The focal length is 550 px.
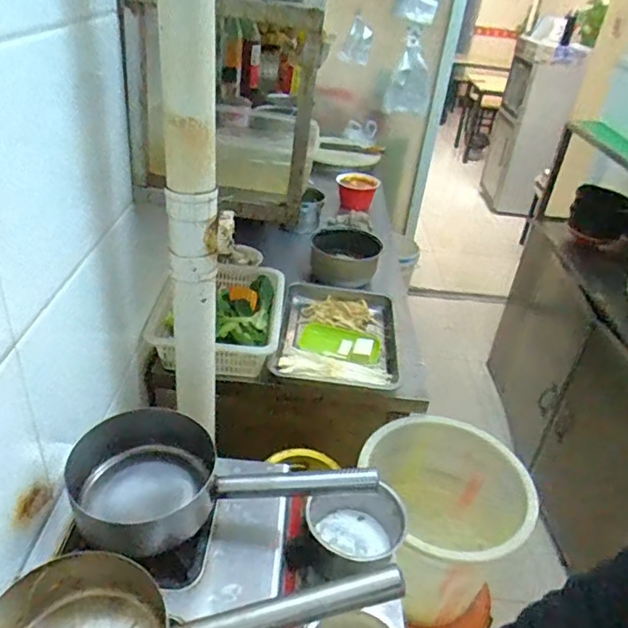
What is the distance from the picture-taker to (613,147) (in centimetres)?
191.6

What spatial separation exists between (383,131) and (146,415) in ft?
7.183

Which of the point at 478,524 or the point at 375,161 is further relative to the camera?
the point at 375,161

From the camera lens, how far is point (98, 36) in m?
0.752

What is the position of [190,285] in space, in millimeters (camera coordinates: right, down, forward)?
(-209, -48, 935)

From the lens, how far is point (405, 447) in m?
1.220

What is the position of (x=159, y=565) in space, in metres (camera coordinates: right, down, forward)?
(-0.192, 0.314, 0.691)

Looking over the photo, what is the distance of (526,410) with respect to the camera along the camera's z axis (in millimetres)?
2109

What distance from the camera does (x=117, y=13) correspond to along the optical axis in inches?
32.01

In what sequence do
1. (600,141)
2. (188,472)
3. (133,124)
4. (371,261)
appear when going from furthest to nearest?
1. (600,141)
2. (371,261)
3. (133,124)
4. (188,472)

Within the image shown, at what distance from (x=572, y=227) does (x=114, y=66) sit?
1.955 meters

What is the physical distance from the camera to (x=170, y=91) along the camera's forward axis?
765mm

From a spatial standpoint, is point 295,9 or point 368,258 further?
point 368,258

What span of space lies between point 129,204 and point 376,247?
31.21 inches

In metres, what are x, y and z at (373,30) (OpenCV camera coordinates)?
(0.259, -1.242, 2.427)

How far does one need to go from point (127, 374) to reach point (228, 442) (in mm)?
314

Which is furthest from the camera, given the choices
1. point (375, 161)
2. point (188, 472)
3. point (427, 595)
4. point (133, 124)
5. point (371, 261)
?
point (375, 161)

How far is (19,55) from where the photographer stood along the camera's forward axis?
56.8cm

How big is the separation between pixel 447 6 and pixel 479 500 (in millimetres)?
2049

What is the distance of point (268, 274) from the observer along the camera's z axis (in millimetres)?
1389

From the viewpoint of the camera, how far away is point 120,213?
3.133 ft

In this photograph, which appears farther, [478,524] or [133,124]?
[478,524]

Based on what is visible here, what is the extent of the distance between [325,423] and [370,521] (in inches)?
14.17
